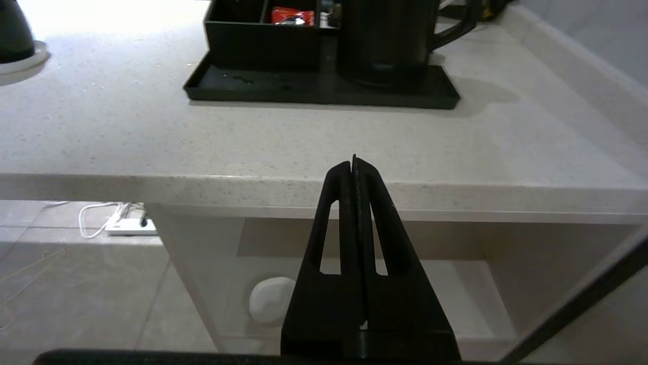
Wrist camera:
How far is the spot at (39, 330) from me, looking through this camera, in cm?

101.4 cm

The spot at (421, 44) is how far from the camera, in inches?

16.8 in

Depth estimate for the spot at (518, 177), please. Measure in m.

0.330 m

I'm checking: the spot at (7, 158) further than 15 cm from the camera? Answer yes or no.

yes

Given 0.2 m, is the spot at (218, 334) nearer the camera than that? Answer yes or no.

no

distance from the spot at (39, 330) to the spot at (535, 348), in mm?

1367 mm

